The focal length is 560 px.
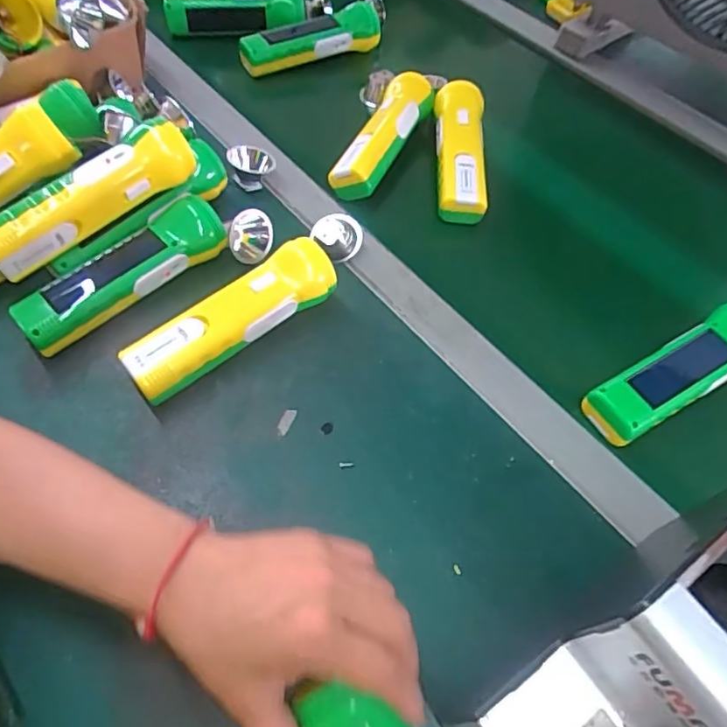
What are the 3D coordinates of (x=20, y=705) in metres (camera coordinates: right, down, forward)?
(-0.181, 0.180, 0.299)

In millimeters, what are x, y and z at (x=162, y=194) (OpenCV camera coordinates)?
(-160, -135, 438)

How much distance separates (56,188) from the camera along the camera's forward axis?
39.1cm

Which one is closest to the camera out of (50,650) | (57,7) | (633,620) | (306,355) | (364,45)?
(633,620)

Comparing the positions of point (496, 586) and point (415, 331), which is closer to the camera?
point (496, 586)

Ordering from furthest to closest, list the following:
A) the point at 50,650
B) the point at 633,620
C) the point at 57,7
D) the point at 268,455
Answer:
the point at 57,7 → the point at 268,455 → the point at 50,650 → the point at 633,620

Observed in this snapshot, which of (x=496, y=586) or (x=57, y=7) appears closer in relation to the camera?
(x=496, y=586)

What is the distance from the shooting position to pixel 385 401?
41.2 cm

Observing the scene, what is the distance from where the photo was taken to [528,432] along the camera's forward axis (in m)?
0.410

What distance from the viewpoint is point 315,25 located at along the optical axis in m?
0.640

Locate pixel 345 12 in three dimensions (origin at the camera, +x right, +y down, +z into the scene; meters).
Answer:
(-0.022, -0.411, 0.643)

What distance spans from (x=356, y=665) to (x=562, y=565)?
0.163 metres

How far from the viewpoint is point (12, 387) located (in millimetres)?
400

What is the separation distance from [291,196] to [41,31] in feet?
0.961

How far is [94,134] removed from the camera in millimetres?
443

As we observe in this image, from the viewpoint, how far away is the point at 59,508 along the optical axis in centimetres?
27.1

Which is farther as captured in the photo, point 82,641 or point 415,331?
point 415,331

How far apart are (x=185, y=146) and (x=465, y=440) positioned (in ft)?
1.005

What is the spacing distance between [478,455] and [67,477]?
10.08 inches

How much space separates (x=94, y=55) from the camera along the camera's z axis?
503mm

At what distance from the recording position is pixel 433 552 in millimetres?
360

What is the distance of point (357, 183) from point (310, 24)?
0.883ft

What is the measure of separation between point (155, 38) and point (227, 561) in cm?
62.9
